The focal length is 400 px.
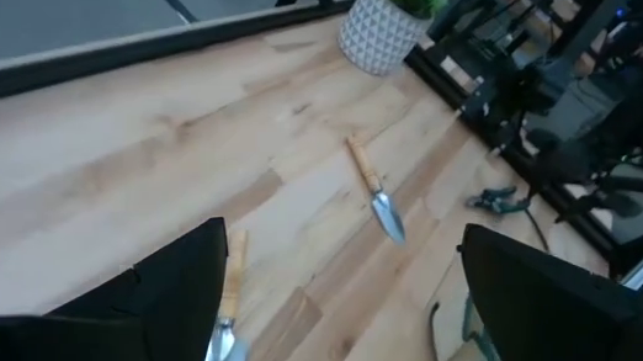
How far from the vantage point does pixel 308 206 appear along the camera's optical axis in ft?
1.597

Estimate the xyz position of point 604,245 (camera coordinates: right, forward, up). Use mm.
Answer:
(559, 786, -129)

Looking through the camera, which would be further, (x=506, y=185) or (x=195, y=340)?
(x=506, y=185)

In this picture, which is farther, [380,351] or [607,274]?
[607,274]

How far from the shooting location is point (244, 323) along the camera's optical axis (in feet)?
1.212

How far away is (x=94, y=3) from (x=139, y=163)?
1798mm

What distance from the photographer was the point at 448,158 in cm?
70.9

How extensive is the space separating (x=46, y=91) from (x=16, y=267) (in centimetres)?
18.8

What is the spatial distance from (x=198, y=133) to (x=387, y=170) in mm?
282

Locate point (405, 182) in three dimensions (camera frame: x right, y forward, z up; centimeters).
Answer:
(12.8, 60.8, -0.4)

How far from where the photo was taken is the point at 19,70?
1.256 feet

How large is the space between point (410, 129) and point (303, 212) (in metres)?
0.312

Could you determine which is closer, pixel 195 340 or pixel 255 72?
pixel 195 340

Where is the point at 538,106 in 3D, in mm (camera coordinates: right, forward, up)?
(407, 742, 138)

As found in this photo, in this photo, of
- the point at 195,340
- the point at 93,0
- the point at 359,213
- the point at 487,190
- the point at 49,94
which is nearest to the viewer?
the point at 195,340

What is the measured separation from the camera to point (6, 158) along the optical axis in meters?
0.345

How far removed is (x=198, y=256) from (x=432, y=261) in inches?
19.65

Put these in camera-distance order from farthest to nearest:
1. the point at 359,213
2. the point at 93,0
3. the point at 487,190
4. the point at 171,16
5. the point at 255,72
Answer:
the point at 171,16
the point at 93,0
the point at 487,190
the point at 255,72
the point at 359,213

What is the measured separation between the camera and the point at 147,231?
37.1 cm

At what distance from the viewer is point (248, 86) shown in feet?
1.816

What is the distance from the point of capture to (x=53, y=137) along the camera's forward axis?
1.233ft

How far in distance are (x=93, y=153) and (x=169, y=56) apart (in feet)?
0.608

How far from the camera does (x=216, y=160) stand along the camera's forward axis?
0.456 metres
